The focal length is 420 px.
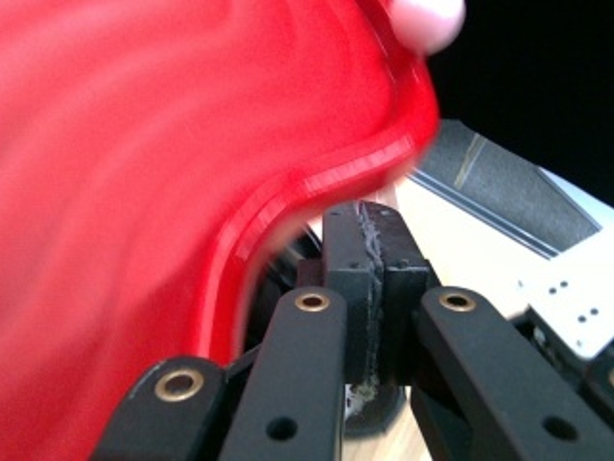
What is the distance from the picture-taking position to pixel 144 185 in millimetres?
137

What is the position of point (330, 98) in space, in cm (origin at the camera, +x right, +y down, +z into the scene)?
(1.1, -5.7, 18.1)

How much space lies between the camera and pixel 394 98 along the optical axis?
0.656ft

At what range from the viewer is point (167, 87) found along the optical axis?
148 mm

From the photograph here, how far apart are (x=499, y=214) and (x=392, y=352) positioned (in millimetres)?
1560

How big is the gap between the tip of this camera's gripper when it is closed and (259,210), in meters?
0.037

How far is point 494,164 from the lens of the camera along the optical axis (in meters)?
1.613

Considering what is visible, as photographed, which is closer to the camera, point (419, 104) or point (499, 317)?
point (499, 317)

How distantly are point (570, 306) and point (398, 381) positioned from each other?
0.176 meters

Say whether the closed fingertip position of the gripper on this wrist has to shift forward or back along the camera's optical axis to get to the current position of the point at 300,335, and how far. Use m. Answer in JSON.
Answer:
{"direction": "back", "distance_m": 0.046}

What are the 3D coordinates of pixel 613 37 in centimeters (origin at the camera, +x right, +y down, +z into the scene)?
(68.7, -43.3, 91.1)

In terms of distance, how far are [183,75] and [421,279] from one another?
118 mm

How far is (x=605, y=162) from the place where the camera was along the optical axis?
116.9 centimetres

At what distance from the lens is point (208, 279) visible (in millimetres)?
122

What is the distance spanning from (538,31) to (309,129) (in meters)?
1.090

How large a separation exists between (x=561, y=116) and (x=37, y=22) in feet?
4.323

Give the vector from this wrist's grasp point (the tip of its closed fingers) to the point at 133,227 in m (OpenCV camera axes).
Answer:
(-0.067, -0.003, 0.021)

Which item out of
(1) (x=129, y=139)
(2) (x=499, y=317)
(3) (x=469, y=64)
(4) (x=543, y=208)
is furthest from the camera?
(4) (x=543, y=208)

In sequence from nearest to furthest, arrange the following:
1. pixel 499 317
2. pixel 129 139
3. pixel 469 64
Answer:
pixel 499 317 < pixel 129 139 < pixel 469 64

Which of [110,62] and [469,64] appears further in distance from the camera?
[469,64]

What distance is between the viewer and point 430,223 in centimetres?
55.5

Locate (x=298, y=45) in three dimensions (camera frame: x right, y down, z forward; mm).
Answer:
(-4, -80, 178)

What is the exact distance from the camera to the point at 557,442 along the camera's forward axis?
4.6cm

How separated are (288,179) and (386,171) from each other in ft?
0.139

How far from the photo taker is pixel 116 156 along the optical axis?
13.5cm

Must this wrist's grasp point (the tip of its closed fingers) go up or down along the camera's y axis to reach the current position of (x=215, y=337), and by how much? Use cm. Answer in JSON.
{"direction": "down", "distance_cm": 2.8}
